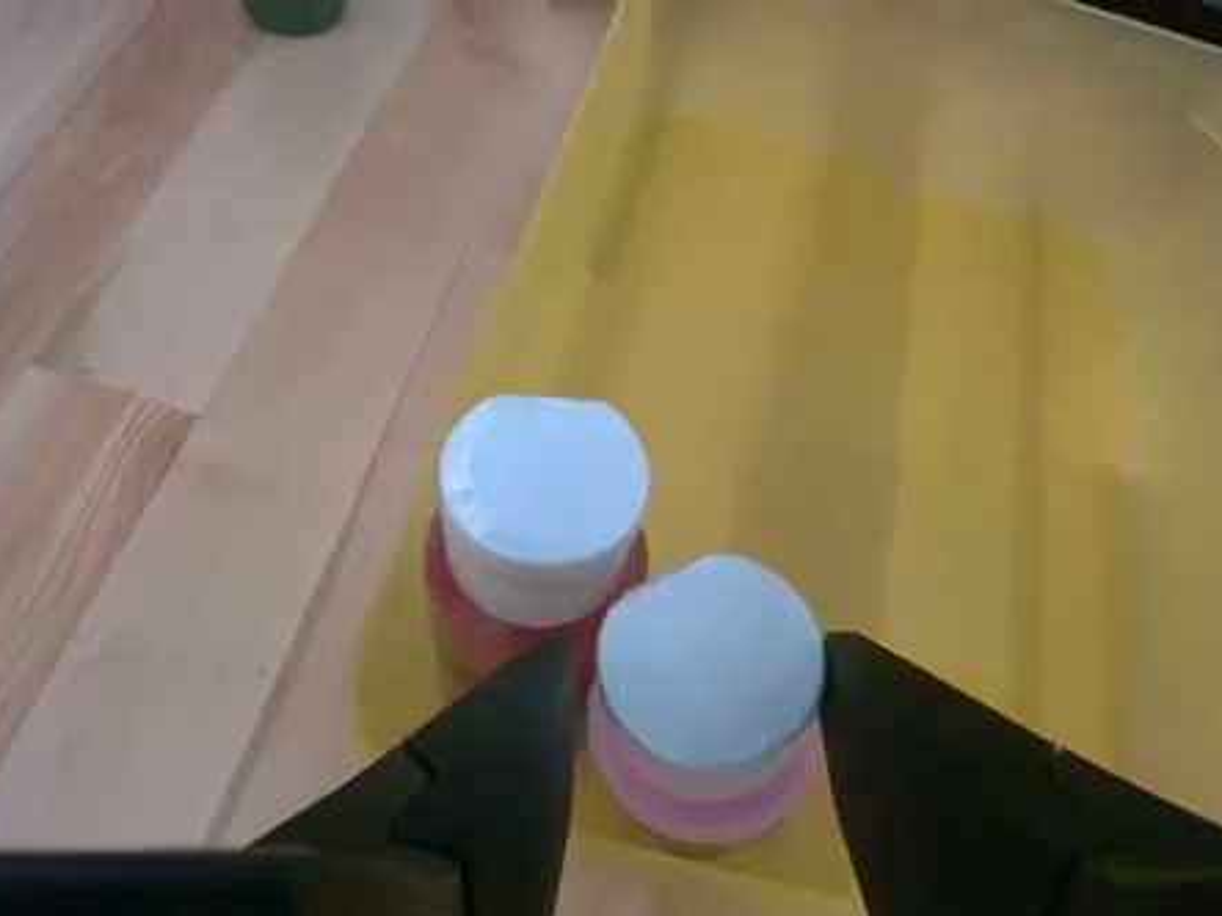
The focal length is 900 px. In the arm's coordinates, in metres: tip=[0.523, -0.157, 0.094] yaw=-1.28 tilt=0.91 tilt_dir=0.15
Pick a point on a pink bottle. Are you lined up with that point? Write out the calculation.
Pink bottle: at (704, 702)
Where the gripper would land if it went straight down: (716, 661)
Offset right in the picture ≈ -0.003 m
Offset up in the picture ≈ -0.007 m
Picture right, in the arm's axes = (cos(yaw), sin(yaw)) = (cos(-1.28), sin(-1.28)) = (0.287, -0.958)
Picture up, in the arm's axes = (-sin(yaw), cos(yaw)) = (0.958, 0.287)
Move = offset right × picture right + offset up × picture up = -0.003 × (0.287, -0.958) + (-0.007) × (0.958, 0.287) = (-0.008, 0.001) m
Goal = tip + move = (0.523, -0.157) + (-0.008, 0.001) = (0.515, -0.156) m
Length of the move = √((-0.008)² + 0.001²) = 0.008 m
Lined up (within 0.02 m)? 0.008 < 0.02, so yes
